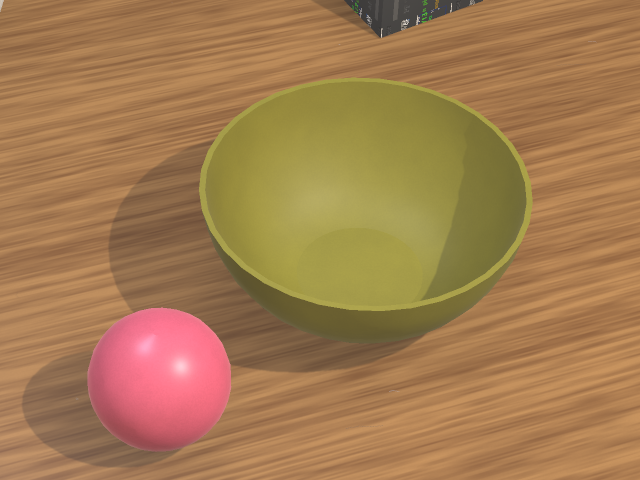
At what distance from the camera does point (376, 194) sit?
882 mm

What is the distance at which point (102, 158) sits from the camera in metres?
0.913

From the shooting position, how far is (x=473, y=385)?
0.808 metres

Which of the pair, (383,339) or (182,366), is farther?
(383,339)

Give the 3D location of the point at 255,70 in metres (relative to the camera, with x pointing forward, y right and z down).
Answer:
(0.970, -0.038, -0.100)

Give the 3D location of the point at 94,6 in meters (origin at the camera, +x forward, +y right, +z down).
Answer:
(1.007, -0.139, -0.144)

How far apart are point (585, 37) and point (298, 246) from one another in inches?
10.05

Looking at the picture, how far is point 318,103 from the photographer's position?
0.866 m

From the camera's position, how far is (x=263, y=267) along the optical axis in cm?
84.3

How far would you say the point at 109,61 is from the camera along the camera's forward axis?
0.971 metres

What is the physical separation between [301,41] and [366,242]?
17.5 centimetres

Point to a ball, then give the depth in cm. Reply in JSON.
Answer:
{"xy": [159, 379], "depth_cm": 72.9}

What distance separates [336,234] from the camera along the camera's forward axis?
0.872 m

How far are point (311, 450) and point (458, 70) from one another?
295mm

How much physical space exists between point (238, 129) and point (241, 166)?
21 mm

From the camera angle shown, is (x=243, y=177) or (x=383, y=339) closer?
(x=383, y=339)

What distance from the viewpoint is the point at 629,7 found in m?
1.023

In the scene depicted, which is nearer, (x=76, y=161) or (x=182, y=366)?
(x=182, y=366)
